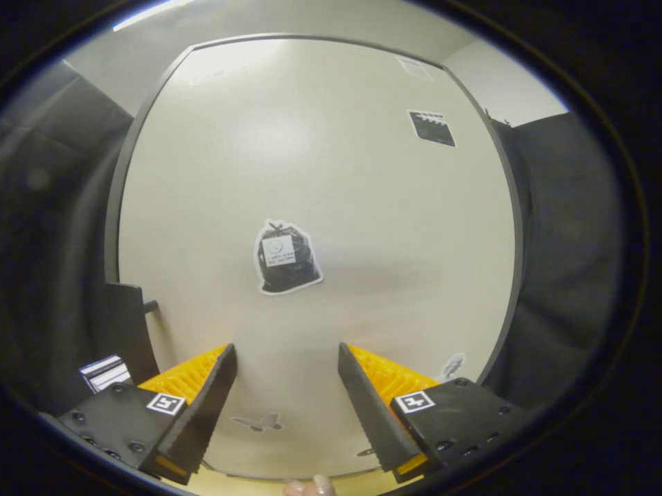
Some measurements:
- How much distance separates the camera from the small white tag at pixel (286, 256)? Use inches.
- 5.6 in
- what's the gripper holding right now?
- nothing, its jaws are open and empty
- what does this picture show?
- a fisheye view of a gripper with black and orange jaws in front of a pale board with several cutout pictures on it, including a black rubbish bag, a clapperboard and a bird.
- In the actual world, the spot at (247, 158) is how far from the spot at (163, 271)? Use inches.
- 4.6 in
- How far do you reckon the small white tag at pixel (286, 256) is from the spot at (241, 144)? Use inches.
- 4.2 in
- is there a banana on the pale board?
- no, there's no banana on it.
